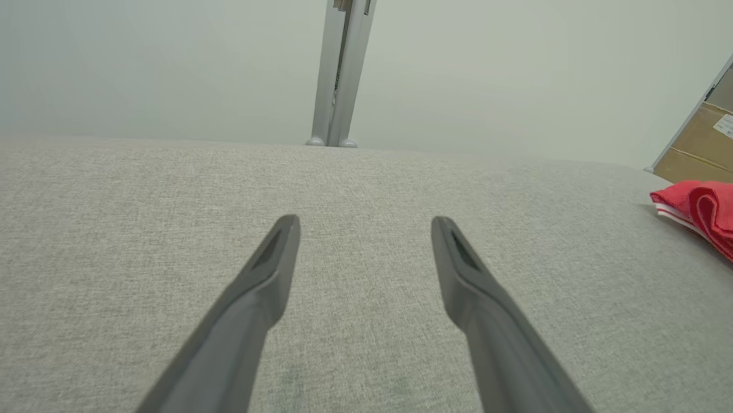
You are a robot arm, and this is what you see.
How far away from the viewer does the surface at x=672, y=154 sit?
~109.4 centimetres
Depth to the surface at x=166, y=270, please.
~16.9 centimetres
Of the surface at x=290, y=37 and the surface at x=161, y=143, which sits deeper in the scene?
The surface at x=290, y=37
